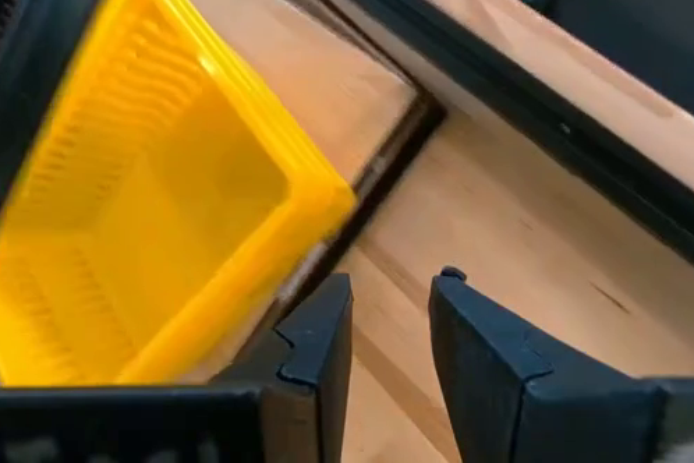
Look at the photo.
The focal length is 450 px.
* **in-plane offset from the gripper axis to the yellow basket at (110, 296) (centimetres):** left 13.4; down 6.5
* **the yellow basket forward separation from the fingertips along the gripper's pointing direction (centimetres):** 10.5
